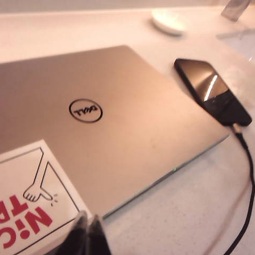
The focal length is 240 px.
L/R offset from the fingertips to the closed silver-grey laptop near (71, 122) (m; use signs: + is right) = -0.038
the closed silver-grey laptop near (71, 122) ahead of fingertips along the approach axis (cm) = 17.1
